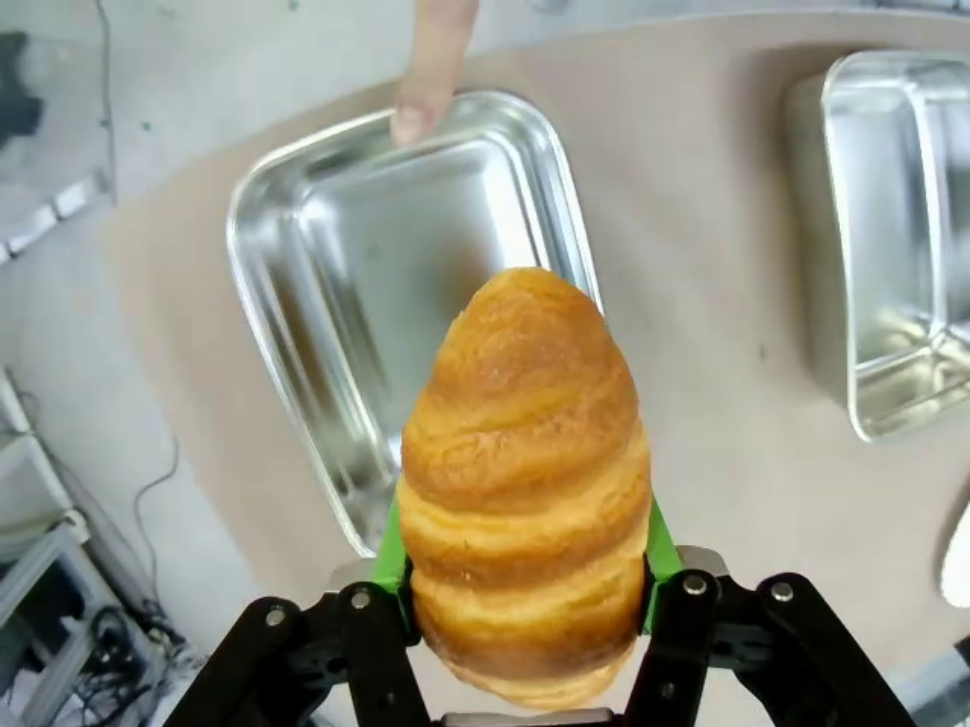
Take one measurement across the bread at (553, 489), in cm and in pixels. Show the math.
Actual size ≈ 5.1 cm
Opposite edges: (401, 477), (651, 497)
Apparent size = √((651 − 401)² + (497 − 477)²) = 251 px
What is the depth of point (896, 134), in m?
0.22
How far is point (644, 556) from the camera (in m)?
0.11
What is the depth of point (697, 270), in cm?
24.8
